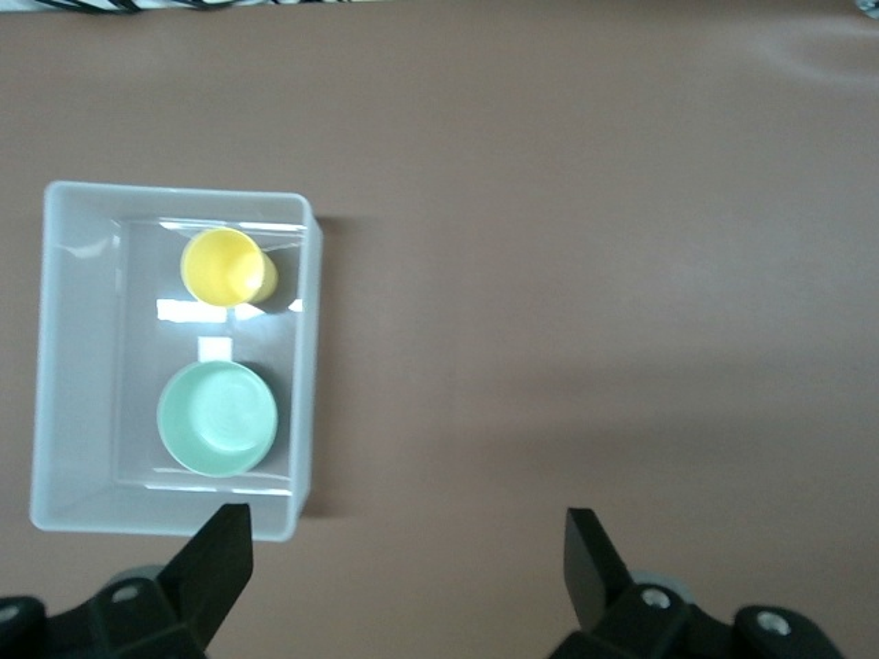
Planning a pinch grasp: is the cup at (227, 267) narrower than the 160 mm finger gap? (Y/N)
Y
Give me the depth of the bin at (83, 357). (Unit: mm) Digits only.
542
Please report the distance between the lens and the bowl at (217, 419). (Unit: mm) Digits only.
586
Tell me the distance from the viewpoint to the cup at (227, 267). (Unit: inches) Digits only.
22.1
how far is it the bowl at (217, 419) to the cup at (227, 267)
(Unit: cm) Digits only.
16.8
